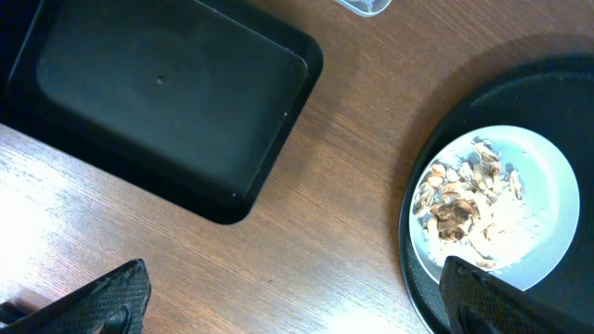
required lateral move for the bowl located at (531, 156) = Right.
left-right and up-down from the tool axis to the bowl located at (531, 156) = Right: 25 cm, down: 6 cm.
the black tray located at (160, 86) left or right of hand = Left.
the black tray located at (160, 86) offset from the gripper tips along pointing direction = 23 cm.
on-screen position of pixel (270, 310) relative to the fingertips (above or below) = Below.
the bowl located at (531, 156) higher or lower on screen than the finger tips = Higher.
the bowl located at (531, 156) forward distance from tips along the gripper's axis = 22 cm.
